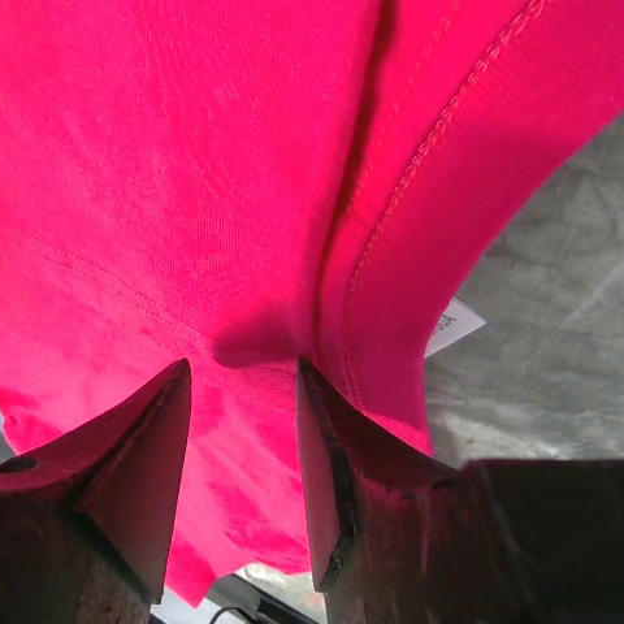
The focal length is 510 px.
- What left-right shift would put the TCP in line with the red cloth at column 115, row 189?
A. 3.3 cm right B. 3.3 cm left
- B.
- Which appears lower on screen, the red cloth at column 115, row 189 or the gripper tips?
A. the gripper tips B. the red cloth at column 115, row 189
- A.
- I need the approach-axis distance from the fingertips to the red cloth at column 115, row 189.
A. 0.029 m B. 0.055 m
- A.
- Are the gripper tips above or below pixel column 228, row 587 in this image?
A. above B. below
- A.
